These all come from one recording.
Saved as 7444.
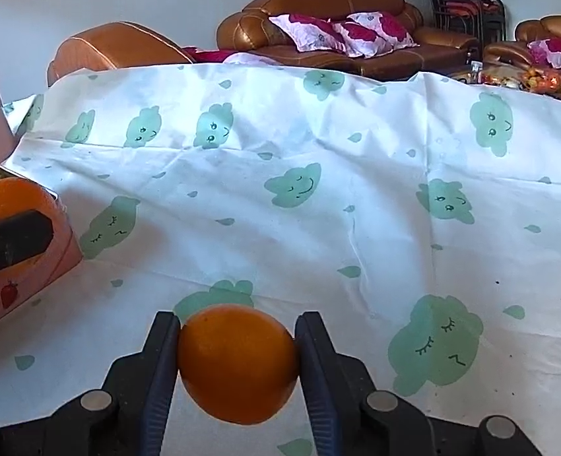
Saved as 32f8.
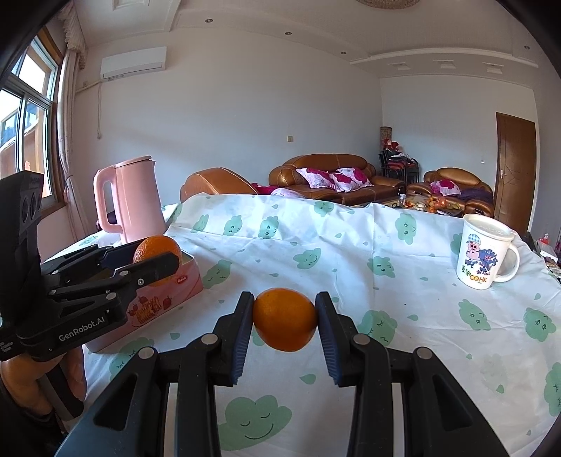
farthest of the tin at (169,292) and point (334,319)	tin at (169,292)
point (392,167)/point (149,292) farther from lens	point (392,167)
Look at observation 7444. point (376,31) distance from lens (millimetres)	2688
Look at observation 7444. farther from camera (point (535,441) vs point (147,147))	point (147,147)
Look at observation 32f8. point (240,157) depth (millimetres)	2567
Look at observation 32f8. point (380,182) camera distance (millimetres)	3172
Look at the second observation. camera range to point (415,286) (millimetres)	260
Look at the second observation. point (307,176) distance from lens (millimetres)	2567
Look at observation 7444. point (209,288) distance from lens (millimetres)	232
